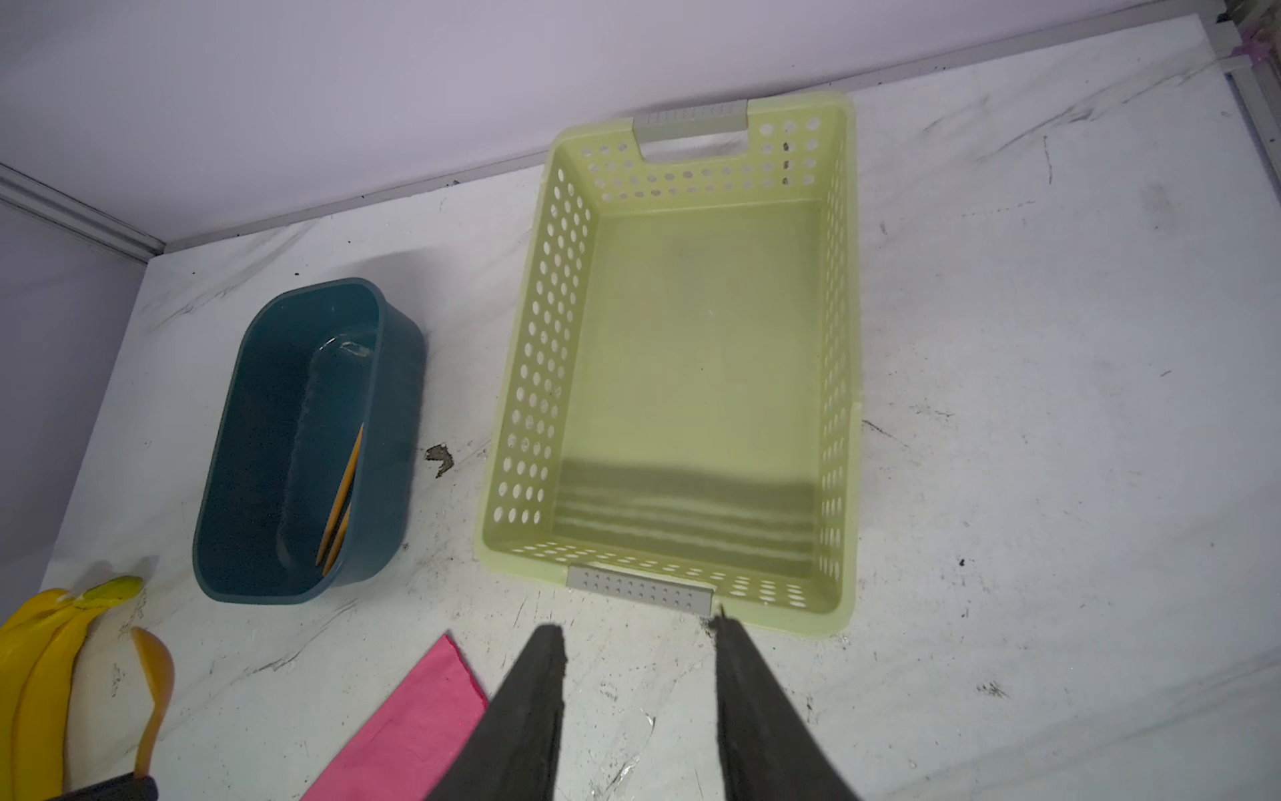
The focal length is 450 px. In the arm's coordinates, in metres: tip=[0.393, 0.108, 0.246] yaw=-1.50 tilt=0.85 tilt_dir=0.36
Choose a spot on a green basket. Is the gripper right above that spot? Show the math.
Green basket: at (673, 476)
Going straight down, the gripper lands at: (720, 591)
Offset right in the image ≈ -0.038 m
Offset up in the image ≈ 0.067 m
Image right, in the arm's axes = (cos(yaw), sin(yaw)) = (cos(-1.50), sin(-1.50)) = (0.071, -0.997)
Image up, in the arm's axes = (-sin(yaw), cos(yaw)) = (0.997, 0.071)
Move = offset right · image right + offset up · image up = -0.038 · (0.071, -0.997) + 0.067 · (0.997, 0.071) = (0.064, 0.043) m
Goal = tip + move = (0.393, 0.108) + (0.064, 0.043) = (0.457, 0.151) m
Distance to move = √(0.064² + 0.043²) = 0.077 m
Lined up (within 0.02 m)? 0.077 ≥ 0.02, so no
